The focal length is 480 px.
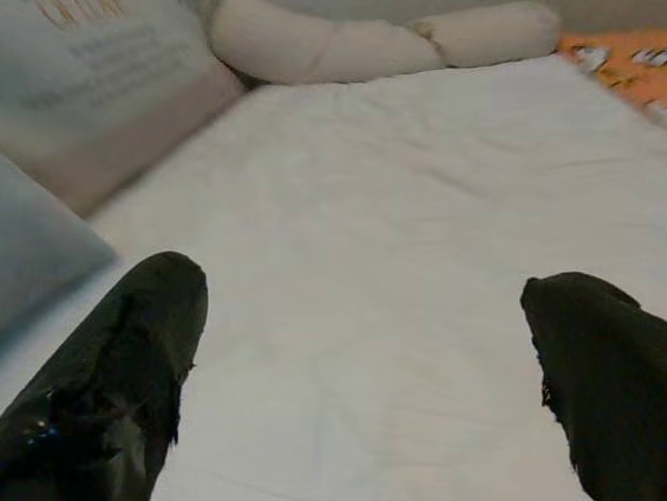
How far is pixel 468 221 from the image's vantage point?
486 millimetres

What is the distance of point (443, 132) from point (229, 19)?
0.578 metres

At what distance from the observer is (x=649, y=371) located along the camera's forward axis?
67mm

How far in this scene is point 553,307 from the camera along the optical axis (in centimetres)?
9.3

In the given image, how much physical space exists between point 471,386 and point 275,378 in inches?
5.20

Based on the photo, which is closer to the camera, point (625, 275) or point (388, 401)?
point (388, 401)

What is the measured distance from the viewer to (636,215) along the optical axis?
1.491 feet

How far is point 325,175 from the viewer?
626 mm

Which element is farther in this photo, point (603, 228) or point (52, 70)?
point (52, 70)

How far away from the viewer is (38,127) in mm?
522

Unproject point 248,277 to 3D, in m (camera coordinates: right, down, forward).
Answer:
(-0.080, 0.025, 0.448)

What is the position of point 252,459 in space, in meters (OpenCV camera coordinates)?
(-0.048, 0.123, 0.285)

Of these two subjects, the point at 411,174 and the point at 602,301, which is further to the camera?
the point at 411,174

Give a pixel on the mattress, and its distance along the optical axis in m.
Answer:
(390,269), 0.433 m

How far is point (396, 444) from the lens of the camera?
0.283 m

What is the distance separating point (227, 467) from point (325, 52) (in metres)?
0.910

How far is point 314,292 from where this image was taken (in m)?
0.417

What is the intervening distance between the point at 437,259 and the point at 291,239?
153mm
